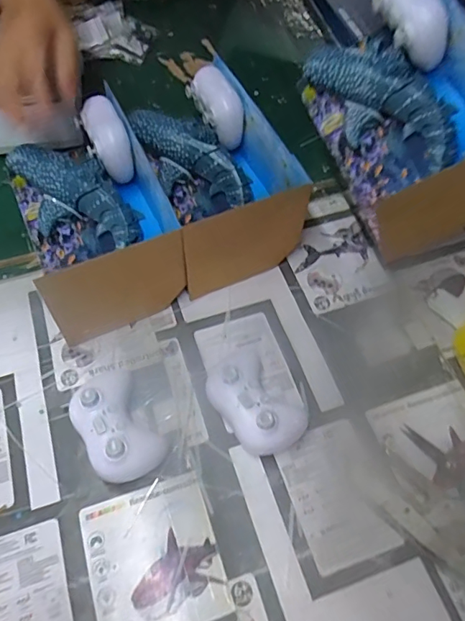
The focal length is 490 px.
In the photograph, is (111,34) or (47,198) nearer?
(47,198)

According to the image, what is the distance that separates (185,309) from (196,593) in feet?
0.99

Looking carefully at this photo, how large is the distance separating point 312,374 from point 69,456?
0.28m

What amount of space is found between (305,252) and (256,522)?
33.8 cm

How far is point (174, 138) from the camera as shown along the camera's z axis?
634 mm

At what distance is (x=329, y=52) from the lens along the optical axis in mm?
583

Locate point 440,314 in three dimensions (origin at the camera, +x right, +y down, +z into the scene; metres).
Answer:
(0.252, 0.004, 0.591)

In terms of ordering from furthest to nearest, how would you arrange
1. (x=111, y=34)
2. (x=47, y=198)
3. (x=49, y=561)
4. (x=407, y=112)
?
(x=111, y=34) → (x=47, y=198) → (x=407, y=112) → (x=49, y=561)

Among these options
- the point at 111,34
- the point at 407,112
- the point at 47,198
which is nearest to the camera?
the point at 407,112

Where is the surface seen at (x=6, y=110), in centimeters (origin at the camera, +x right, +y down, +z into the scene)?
(-25.6, -22.7, 55.4)

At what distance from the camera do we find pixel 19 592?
1.442 feet

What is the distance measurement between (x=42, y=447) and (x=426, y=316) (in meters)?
0.46

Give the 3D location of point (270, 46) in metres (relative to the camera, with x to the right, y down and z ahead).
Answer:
(0.070, -0.485, 0.898)

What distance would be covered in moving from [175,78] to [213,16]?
0.21 m

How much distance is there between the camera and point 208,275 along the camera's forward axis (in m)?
0.61

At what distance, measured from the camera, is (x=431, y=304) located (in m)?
0.60

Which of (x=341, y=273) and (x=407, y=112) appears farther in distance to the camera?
(x=341, y=273)

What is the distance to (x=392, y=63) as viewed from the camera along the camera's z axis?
1.747ft

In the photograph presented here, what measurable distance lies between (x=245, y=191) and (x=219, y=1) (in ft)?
1.95

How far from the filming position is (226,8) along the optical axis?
0.97 metres

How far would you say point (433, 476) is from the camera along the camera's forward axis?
0.49 m

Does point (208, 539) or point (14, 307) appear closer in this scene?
point (208, 539)

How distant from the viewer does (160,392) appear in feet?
1.76
